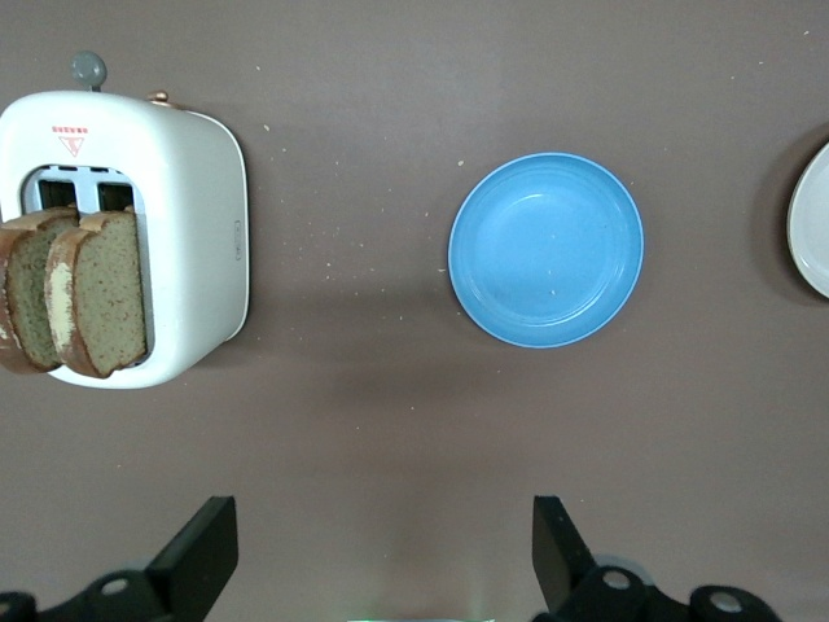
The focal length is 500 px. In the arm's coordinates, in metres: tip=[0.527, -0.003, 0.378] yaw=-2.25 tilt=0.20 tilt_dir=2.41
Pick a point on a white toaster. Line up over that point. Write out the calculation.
White toaster: pixel (188, 220)
Where the gripper would land: (411, 273)
Gap right in the image ≈ -0.164 m
Gap up in the image ≈ 0.074 m
Image right, in the arm's axes = (cos(yaw), sin(yaw)) = (cos(-2.25), sin(-2.25)) = (-0.628, -0.778)
Image up, in the arm's axes = (-sin(yaw), cos(yaw)) = (0.778, -0.628)
Move = gap right × image right + gap up × image up = -0.164 × (-0.628, -0.778) + 0.074 × (0.778, -0.628) = (0.161, 0.081) m
New position = tip + move = (0.527, -0.003) + (0.161, 0.081) = (0.688, 0.078) m
Length of the move = √(0.161² + 0.081²) = 0.180 m
Lined up before moving (within 0.02 m)? 0.180 ≥ 0.02, so no
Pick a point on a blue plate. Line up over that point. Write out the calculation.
Blue plate: pixel (544, 250)
Where the gripper would land: (411, 273)
Gap right in the image ≈ 0.140 m
Gap up in the image ≈ 0.021 m
Image right, in the arm's axes = (cos(yaw), sin(yaw)) = (cos(-2.25), sin(-2.25)) = (-0.628, -0.778)
Image up, in the arm's axes = (-sin(yaw), cos(yaw)) = (0.778, -0.628)
Move = gap right × image right + gap up × image up = 0.140 × (-0.628, -0.778) + 0.021 × (0.778, -0.628) = (-0.072, -0.122) m
New position = tip + move = (0.527, -0.003) + (-0.072, -0.122) = (0.455, -0.125) m
Length of the move = √((-0.072)² + (-0.122)²) = 0.142 m
Lined up before moving (within 0.02 m)? 0.142 ≥ 0.02, so no
